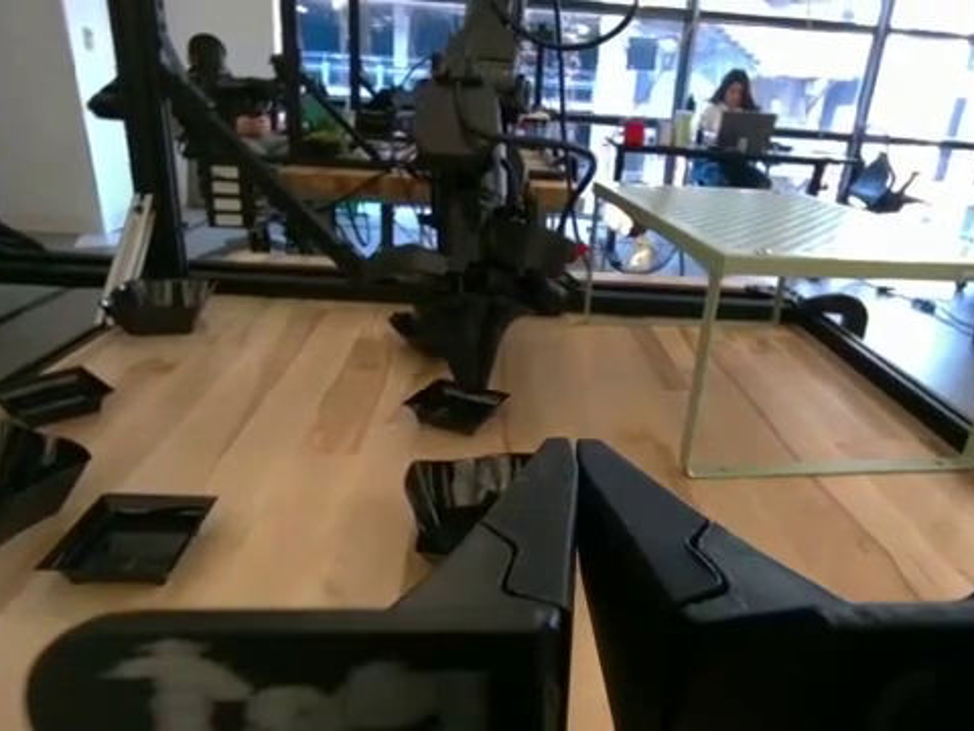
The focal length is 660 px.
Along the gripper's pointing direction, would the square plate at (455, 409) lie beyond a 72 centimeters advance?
no
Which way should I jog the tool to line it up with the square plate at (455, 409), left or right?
left
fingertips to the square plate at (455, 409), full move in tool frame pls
left: 6.5 centimeters, down: 15.5 centimeters, forward: 36.2 centimeters
